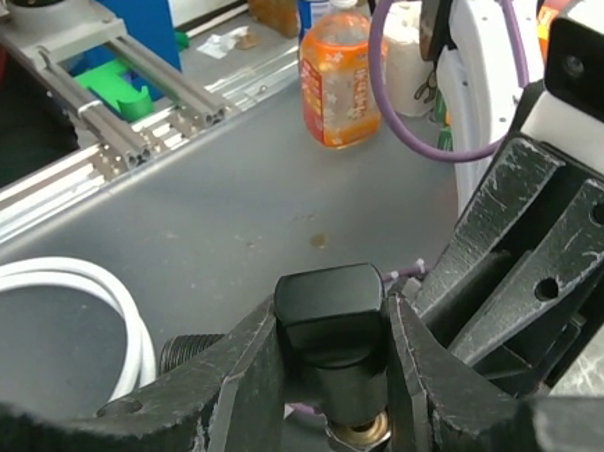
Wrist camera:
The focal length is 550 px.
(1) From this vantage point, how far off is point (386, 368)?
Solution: Approximately 13.1 cm
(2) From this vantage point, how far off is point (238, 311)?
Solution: Approximately 57.4 cm
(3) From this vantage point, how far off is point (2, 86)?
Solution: Approximately 97.7 cm
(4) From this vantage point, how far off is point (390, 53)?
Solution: Approximately 70.1 cm
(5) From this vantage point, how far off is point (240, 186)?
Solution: Approximately 69.8 cm
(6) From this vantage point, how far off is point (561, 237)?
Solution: Approximately 18.3 cm
